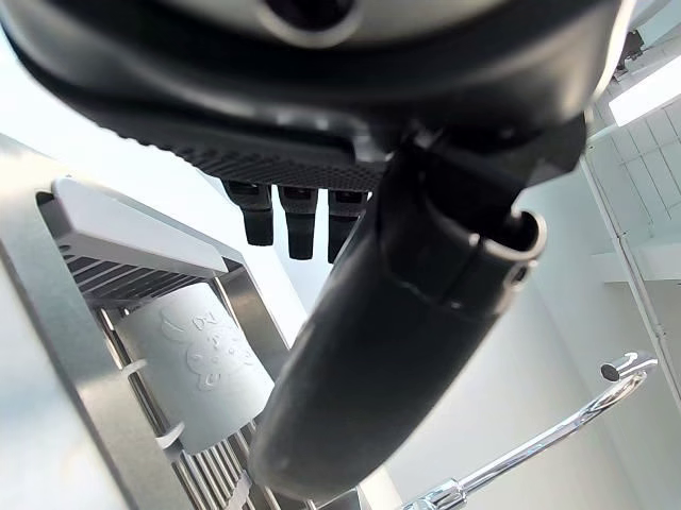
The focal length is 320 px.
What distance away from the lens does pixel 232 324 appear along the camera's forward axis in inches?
12.21

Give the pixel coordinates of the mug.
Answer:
(197, 361)

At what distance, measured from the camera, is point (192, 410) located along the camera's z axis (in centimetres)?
26.1

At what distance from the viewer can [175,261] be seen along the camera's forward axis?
264mm

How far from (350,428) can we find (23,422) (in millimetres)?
106

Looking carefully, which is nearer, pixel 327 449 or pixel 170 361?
pixel 327 449

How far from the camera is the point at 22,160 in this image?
156mm

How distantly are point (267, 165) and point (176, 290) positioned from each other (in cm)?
25.8

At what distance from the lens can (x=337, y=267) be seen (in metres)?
0.061

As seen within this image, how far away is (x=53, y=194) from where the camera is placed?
0.166m

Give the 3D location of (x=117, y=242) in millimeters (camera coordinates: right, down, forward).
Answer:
(-141, -15, 193)

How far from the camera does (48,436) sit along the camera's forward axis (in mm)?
101

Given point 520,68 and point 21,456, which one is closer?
point 520,68

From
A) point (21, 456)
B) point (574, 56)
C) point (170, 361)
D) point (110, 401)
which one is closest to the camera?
point (574, 56)

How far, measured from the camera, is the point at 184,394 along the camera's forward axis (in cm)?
26.2

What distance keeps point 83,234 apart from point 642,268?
86.48 inches

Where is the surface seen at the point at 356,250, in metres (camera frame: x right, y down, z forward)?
(0.000, -0.003, 0.056)

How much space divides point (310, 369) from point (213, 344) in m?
0.250
